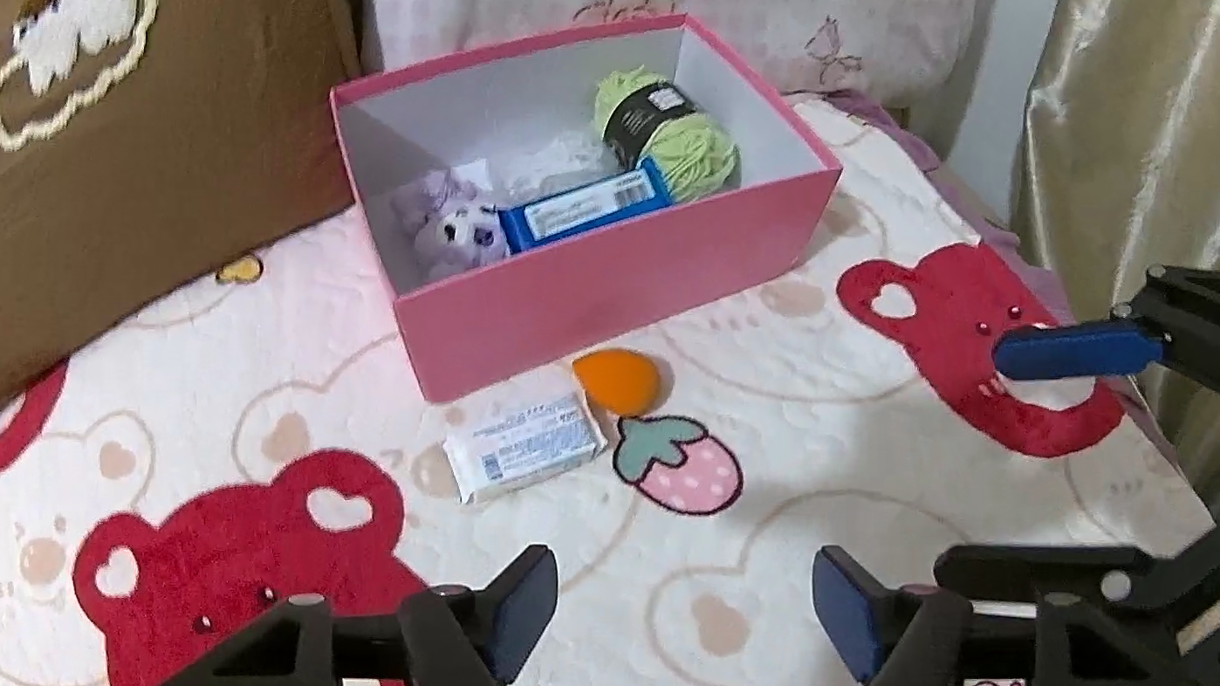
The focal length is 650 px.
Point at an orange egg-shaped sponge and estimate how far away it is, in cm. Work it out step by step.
Pixel: (618, 381)
Opposite edges: (578, 382), (663, 382)
Size in pixels = 663 - 578 = 85 px
Actual size ≈ 5.0 cm
Distance from the camera = focal length × actual size / size in pixels = 650 × 5.0 / 85 = 38.2 cm
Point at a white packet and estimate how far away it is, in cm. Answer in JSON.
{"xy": [526, 447], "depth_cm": 35.7}
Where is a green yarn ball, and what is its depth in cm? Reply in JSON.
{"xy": [673, 131], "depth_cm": 42.7}
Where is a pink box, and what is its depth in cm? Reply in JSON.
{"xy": [620, 297], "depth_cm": 38.5}
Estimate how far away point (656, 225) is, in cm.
34.1
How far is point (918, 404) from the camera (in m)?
0.428
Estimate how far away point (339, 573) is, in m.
0.317
